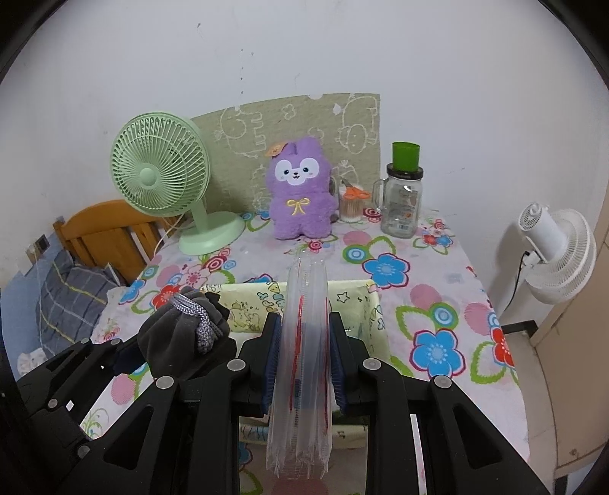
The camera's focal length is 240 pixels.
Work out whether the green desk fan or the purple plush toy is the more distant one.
Looking at the green desk fan and the purple plush toy, the one further back is the purple plush toy.
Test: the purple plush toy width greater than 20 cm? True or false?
False
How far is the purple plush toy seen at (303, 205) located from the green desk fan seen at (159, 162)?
The 3D distance between the purple plush toy seen at (303, 205) and the green desk fan seen at (159, 162) comes to 27.8 cm.
